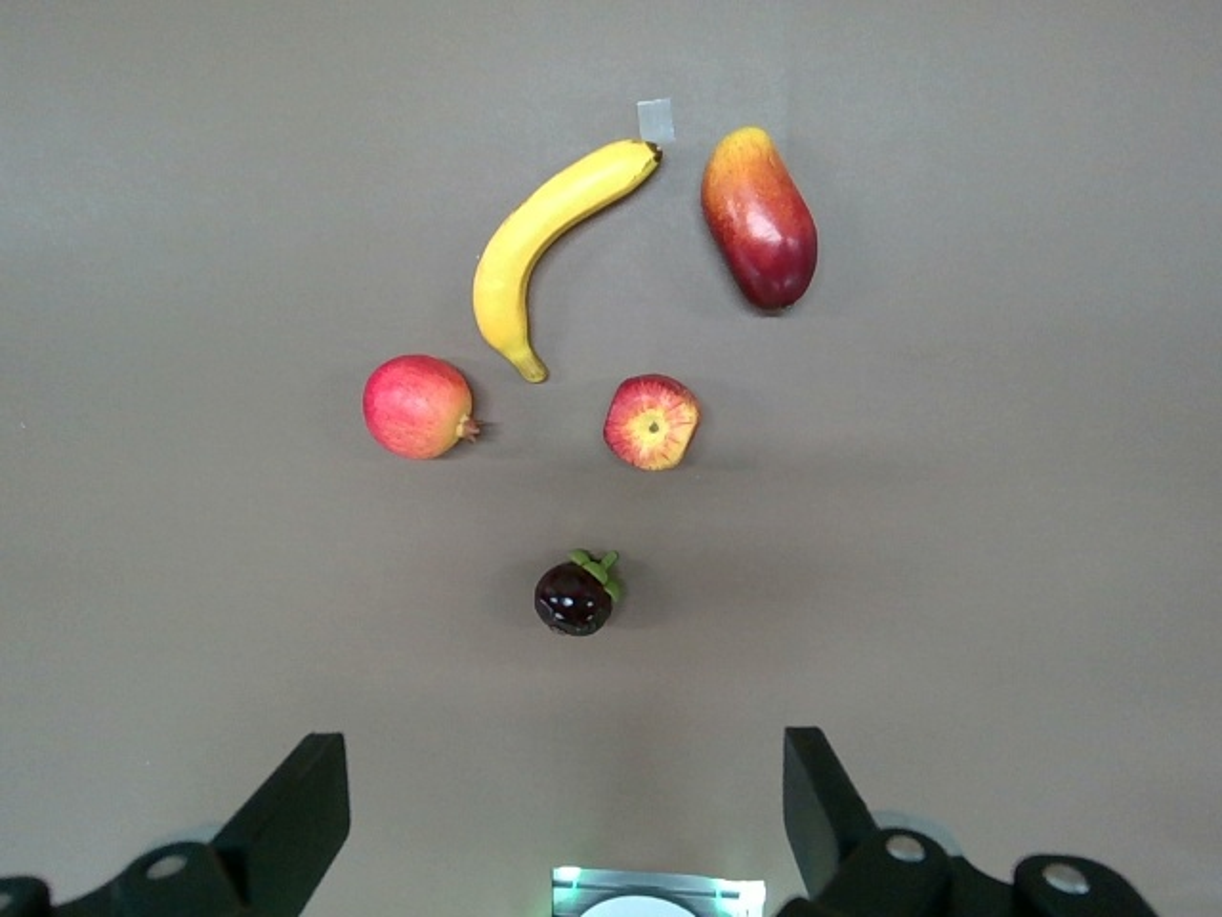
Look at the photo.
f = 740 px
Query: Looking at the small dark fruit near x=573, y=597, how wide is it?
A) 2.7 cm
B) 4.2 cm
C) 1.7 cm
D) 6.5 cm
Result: D
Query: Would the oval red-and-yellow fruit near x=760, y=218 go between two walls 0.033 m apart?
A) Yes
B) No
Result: B
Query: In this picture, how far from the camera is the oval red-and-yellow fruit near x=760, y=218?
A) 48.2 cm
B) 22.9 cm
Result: A
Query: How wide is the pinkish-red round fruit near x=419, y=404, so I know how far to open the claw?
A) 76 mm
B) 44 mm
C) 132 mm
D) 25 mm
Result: A
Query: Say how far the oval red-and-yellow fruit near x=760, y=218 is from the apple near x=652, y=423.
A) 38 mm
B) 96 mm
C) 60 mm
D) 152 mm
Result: D
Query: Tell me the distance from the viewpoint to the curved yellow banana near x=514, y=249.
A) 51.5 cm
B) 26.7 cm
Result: A
